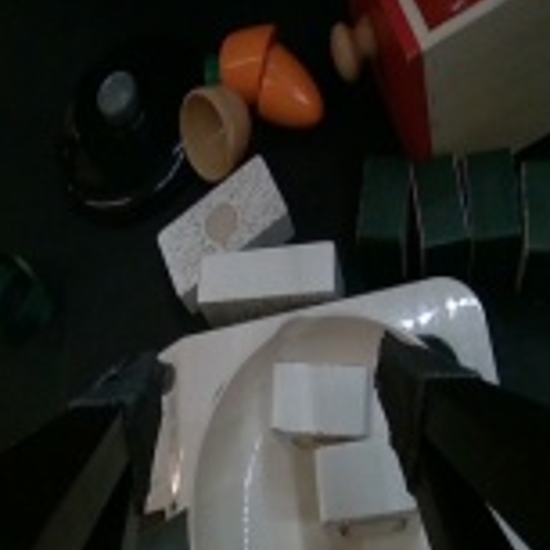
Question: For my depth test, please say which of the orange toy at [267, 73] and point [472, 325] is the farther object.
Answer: the orange toy at [267, 73]

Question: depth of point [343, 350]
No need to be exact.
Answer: 12 inches

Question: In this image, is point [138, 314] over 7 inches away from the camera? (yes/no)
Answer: yes

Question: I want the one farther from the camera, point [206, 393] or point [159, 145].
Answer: point [159, 145]

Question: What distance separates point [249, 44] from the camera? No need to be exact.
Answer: 16 inches

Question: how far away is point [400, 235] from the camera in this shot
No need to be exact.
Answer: 13 inches

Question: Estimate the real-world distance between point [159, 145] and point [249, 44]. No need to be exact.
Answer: 3 inches

